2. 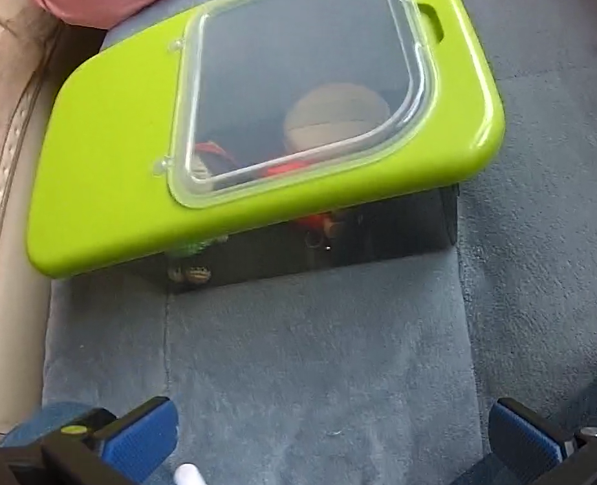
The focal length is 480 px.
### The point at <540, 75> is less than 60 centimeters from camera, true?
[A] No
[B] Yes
[B]

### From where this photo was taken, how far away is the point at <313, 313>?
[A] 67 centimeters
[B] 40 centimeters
[B]

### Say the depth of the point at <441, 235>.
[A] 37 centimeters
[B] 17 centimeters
[A]

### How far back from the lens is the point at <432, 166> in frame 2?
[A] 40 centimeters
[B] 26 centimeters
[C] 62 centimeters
[B]

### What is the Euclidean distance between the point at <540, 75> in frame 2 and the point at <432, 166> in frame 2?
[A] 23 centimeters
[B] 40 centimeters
[A]

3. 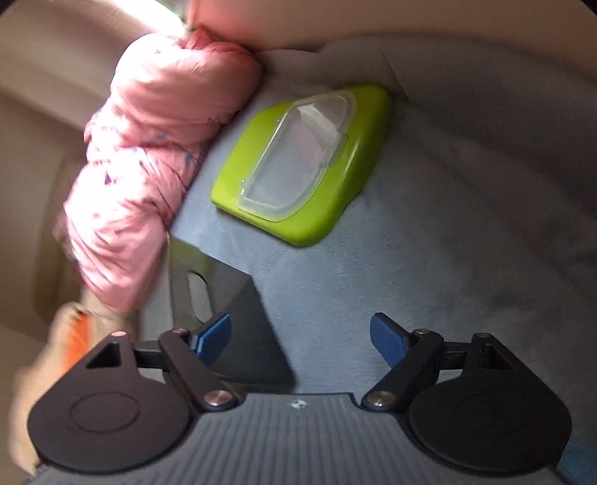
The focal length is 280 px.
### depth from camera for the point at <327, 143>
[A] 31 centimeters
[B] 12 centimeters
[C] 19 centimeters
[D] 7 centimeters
[A]

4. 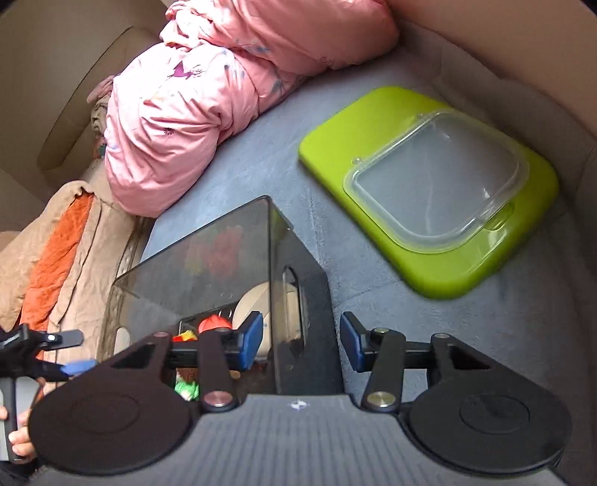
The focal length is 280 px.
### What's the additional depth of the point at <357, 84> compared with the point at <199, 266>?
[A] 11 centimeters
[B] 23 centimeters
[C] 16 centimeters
[B]

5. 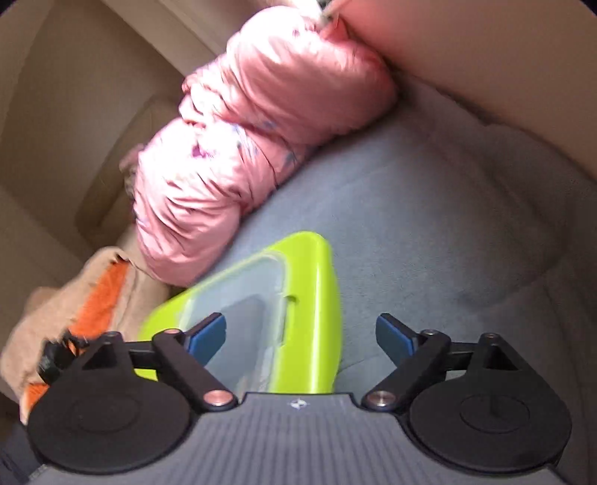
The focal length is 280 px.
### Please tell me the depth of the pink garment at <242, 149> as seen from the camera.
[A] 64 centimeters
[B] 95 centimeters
[A]

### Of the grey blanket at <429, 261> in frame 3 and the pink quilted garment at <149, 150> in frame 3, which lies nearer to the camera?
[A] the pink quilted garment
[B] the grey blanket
[B]

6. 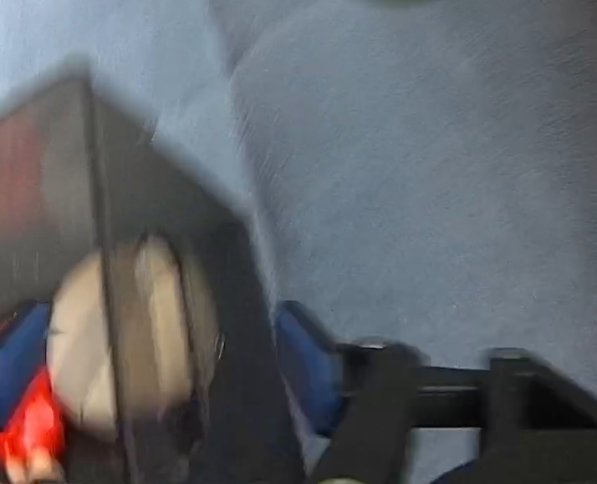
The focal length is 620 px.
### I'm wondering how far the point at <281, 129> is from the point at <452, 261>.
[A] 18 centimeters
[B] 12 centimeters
[B]

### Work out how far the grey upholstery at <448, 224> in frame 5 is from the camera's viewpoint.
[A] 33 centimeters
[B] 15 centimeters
[A]

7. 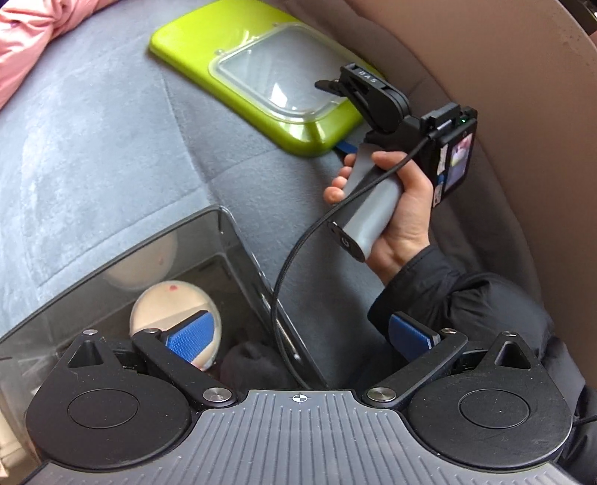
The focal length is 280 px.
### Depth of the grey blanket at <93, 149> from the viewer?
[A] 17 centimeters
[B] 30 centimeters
[B]

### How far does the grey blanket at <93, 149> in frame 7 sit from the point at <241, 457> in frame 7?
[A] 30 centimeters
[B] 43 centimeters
[B]

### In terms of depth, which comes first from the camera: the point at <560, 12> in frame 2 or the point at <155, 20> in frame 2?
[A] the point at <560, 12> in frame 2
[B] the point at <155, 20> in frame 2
[A]

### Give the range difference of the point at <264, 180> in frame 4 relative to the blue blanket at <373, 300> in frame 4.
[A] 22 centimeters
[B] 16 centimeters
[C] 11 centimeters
[A]

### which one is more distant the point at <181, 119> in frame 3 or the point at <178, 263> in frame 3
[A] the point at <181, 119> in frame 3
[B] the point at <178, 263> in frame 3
[A]

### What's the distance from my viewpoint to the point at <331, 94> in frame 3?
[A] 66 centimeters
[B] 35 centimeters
[B]

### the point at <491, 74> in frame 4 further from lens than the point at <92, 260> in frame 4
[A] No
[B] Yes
[A]

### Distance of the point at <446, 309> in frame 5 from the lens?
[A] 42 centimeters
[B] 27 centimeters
[B]

